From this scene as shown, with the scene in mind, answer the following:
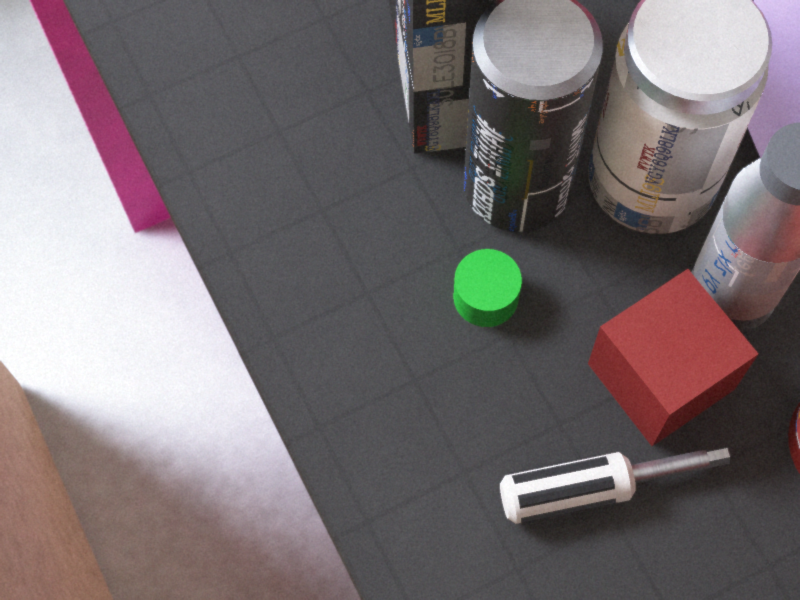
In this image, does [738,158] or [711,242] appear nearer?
[711,242]

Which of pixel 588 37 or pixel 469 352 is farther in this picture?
pixel 469 352

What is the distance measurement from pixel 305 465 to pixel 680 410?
0.171 metres

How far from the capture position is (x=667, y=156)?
600 millimetres

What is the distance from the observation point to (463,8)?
58.2 centimetres

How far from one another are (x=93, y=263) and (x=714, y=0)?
1.092m

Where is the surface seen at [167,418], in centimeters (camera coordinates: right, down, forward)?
(-24.9, 12.7, 148.6)

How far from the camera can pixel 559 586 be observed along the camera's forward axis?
61.4 centimetres

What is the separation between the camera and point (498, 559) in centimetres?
61.9

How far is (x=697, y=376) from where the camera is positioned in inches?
23.56

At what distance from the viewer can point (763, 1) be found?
2.318ft

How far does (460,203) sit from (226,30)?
157 millimetres

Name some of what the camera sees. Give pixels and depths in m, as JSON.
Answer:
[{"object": "block", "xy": [670, 356], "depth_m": 0.602}, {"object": "screwdriver", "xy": [591, 482], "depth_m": 0.608}]

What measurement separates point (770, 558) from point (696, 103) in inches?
8.15

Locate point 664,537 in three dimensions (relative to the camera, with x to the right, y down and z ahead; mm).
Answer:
(118, 106, 622)

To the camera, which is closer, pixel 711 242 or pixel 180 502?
pixel 711 242

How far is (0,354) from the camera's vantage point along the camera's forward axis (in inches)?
59.69

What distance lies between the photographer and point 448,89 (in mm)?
642
